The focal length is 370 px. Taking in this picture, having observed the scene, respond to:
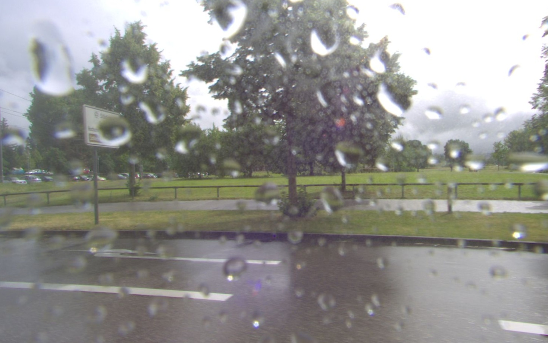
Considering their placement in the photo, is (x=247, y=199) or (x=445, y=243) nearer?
(x=445, y=243)

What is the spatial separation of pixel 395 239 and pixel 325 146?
1059cm

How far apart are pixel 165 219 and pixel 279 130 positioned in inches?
1419

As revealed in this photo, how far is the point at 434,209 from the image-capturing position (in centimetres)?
1265

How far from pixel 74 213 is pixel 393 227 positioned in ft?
37.7

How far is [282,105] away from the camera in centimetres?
1270

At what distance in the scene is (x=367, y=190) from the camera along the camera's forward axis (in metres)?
19.5

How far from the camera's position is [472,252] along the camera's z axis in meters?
6.61

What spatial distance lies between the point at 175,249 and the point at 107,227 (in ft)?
11.9

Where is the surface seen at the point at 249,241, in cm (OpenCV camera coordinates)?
(-57, 158, 858)

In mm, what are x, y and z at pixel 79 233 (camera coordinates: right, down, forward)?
(-5235, 1602, 10178)

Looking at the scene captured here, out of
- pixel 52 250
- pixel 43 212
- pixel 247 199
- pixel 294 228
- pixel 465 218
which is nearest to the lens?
pixel 52 250

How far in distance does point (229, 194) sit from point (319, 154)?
5717 millimetres

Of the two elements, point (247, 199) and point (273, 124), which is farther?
point (247, 199)

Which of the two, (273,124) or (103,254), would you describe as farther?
(273,124)

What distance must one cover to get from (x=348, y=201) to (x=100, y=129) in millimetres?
9971

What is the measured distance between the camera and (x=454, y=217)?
418 inches

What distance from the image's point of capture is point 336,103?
12060mm

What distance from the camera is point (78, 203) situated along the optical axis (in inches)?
776

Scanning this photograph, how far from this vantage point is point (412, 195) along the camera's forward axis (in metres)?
17.3

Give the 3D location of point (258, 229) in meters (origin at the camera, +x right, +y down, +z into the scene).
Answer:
(-0.38, 1.41, 9.30)

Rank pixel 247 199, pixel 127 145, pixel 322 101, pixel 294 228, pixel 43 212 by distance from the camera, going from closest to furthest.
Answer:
pixel 294 228, pixel 322 101, pixel 43 212, pixel 247 199, pixel 127 145

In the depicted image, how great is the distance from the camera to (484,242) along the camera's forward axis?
7207mm
